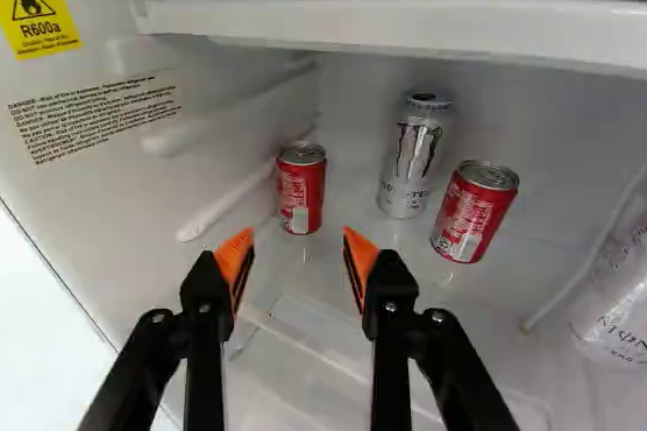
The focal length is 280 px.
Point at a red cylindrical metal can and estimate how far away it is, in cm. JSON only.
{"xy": [299, 192], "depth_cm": 30.6}
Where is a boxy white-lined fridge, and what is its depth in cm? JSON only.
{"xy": [77, 216], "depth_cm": 16.0}
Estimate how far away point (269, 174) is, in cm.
33.3
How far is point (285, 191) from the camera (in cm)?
31.2
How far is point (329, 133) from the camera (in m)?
0.420
